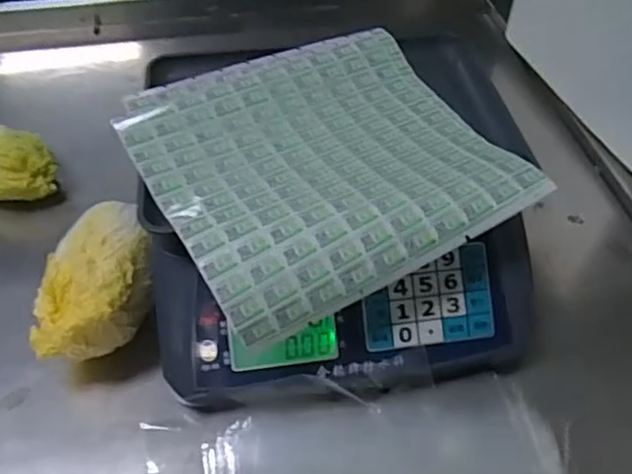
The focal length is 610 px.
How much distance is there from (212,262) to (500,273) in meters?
0.252

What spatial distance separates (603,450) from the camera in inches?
19.87

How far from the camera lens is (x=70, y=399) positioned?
0.540 metres

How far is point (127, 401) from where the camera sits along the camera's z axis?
1.766 feet

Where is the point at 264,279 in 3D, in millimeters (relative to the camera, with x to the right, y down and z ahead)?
(-38, 32, 457)

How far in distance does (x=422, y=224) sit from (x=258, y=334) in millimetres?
152

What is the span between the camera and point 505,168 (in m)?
0.513

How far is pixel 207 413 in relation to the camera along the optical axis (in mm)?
524

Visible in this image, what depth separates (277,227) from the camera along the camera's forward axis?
476 millimetres

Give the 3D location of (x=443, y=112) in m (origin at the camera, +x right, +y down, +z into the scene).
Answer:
(0.125, -0.122, 0.594)

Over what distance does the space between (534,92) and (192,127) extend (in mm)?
502

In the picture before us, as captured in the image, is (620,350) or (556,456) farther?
(620,350)

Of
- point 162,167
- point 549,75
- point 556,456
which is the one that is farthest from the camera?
point 549,75

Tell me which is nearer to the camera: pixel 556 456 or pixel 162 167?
pixel 556 456

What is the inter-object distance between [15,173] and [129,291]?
0.779ft

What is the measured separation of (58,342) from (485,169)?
0.379m

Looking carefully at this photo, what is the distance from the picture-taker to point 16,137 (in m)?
0.675

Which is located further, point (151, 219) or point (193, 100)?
point (193, 100)

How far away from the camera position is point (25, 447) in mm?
510

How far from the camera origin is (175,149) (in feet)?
1.771

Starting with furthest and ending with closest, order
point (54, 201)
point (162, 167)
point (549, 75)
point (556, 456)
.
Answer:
point (549, 75)
point (54, 201)
point (162, 167)
point (556, 456)

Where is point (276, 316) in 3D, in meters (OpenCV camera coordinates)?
(-0.030, 0.059, 0.459)

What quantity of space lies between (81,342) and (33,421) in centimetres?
8.9
